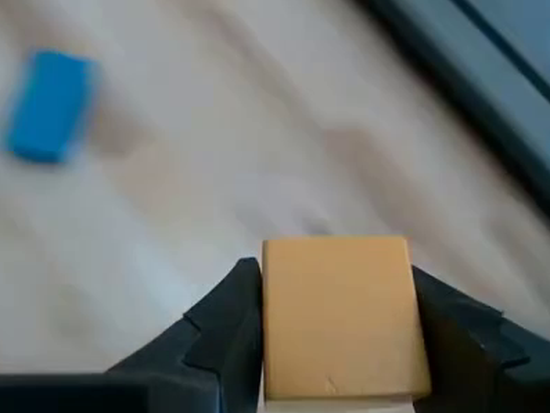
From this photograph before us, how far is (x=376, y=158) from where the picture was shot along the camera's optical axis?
300 mm

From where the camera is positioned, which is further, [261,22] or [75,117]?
[261,22]

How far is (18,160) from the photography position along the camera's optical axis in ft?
0.798

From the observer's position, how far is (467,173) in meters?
0.315

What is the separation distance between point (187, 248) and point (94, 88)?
0.112 metres

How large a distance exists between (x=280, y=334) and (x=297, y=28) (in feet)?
0.920

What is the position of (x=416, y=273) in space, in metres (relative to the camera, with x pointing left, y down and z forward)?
(-0.030, 0.014, 0.096)

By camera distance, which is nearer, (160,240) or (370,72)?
(160,240)

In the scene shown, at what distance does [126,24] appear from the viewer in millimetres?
287

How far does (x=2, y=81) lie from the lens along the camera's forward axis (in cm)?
25.5

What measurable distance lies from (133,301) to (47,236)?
5.6 cm

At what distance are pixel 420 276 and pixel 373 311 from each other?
0.050ft

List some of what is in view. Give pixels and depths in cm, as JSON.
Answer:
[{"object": "tan-orange block", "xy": [337, 319], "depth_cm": 8.6}]

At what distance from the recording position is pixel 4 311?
21.8cm

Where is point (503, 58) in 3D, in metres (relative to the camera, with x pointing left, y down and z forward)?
(-0.731, -0.472, 1.406)

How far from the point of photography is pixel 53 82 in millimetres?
249

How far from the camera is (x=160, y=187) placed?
257mm

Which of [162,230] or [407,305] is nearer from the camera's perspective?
[407,305]
